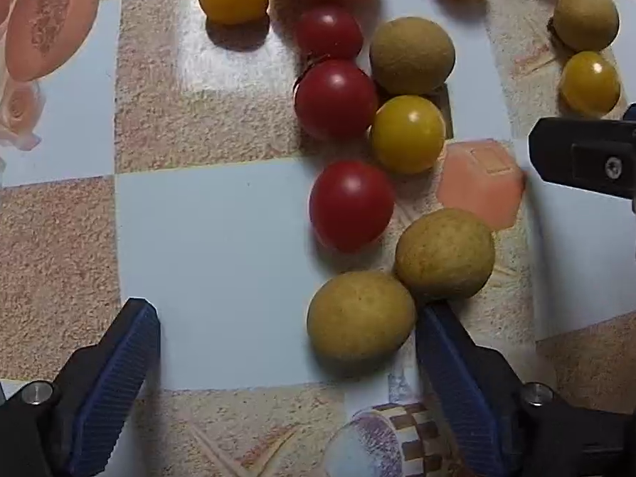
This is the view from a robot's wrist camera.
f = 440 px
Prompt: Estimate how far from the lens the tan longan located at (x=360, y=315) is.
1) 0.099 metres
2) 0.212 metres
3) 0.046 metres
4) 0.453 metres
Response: 1) 0.099 metres

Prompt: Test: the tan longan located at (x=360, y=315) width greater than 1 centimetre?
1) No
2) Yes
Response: 2) Yes

